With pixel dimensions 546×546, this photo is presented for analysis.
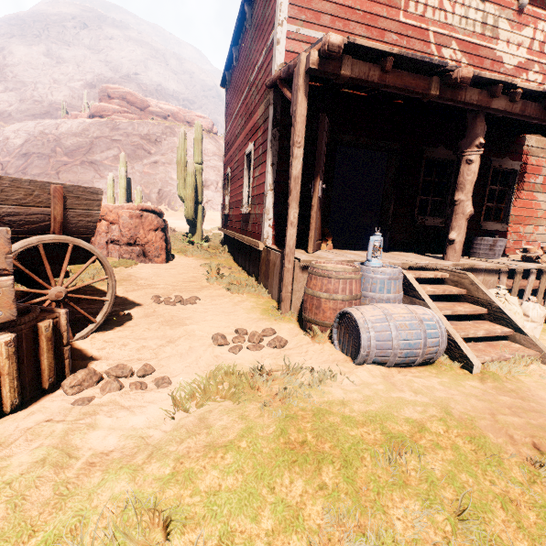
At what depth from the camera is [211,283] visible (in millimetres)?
6233

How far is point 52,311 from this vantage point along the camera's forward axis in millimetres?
2203

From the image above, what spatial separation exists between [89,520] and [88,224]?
2.72m

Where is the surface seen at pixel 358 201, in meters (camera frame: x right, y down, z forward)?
(4.41, -3.71, 15.24)

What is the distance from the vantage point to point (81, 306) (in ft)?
13.5

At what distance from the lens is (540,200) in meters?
7.96

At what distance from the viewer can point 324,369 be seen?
2699mm

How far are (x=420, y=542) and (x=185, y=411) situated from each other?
1.47 m

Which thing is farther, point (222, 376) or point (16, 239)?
point (16, 239)

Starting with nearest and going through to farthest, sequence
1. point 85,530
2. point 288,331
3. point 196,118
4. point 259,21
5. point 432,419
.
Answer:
1. point 85,530
2. point 432,419
3. point 288,331
4. point 259,21
5. point 196,118

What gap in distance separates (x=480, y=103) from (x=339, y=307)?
153 inches

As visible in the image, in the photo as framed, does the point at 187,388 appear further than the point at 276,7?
No

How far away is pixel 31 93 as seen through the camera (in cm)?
5955

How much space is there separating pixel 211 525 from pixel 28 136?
49344 mm

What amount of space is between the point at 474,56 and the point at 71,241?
28.7ft

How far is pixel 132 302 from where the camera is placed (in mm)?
4506

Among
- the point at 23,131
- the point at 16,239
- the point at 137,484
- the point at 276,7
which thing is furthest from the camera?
the point at 23,131

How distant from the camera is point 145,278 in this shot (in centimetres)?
617

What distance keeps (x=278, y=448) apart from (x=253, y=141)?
688 cm

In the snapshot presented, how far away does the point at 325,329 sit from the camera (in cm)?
353

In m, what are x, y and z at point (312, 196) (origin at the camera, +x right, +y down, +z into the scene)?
(0.65, -1.25, 4.82)

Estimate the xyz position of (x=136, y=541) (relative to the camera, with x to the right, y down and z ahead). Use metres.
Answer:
(-0.54, 1.07, 1.15)

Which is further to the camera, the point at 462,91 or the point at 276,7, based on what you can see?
the point at 276,7
